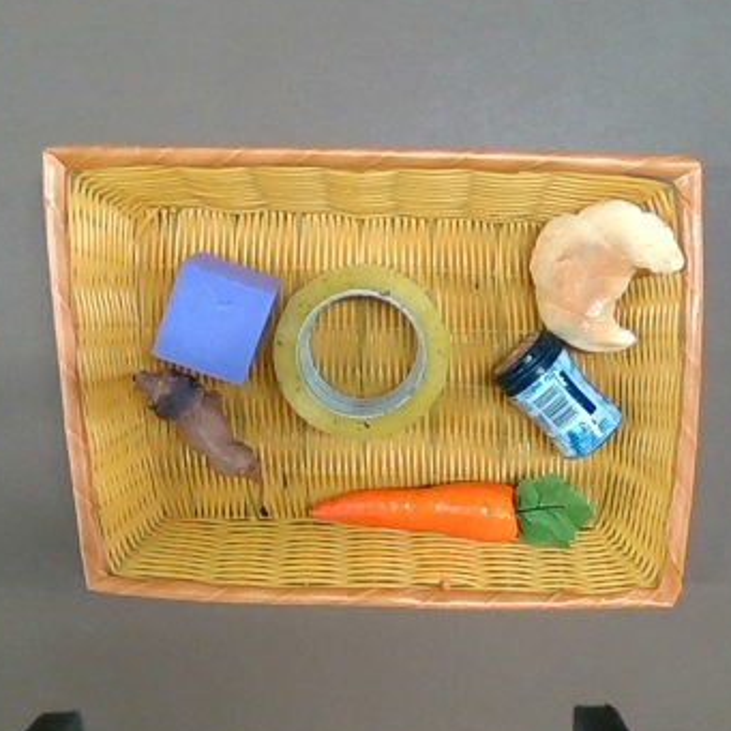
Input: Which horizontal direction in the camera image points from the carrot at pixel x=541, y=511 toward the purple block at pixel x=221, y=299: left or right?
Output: left
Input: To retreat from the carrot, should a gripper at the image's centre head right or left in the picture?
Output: left
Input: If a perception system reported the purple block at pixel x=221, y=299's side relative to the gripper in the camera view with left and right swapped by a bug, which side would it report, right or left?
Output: right
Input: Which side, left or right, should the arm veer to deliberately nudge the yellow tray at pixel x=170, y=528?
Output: left
